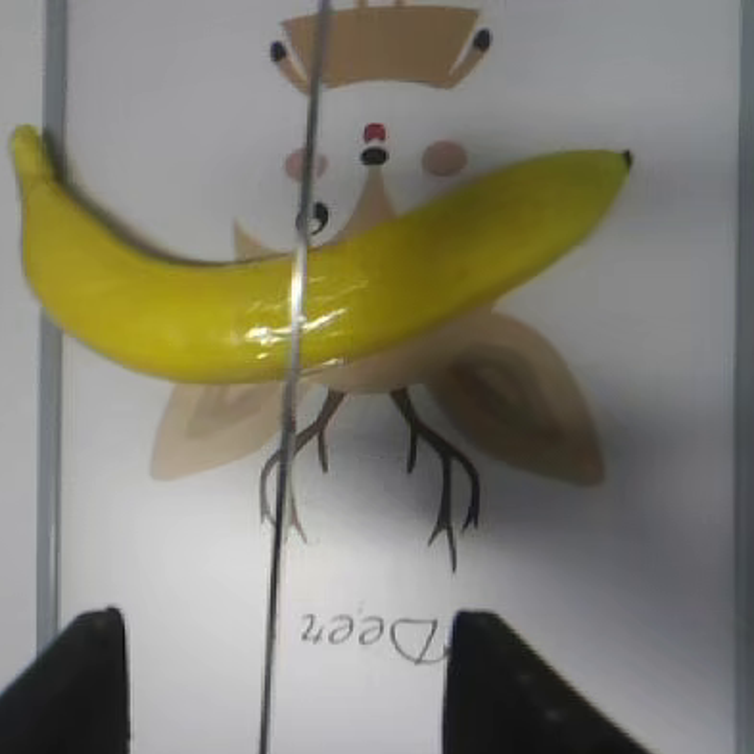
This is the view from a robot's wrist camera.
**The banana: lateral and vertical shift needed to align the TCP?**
Translate 3.2 centimetres to the left and 0.9 centimetres up.

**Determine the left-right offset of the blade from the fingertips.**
That's 0.4 centimetres to the right.

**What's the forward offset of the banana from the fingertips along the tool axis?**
That'd be 16.1 centimetres.

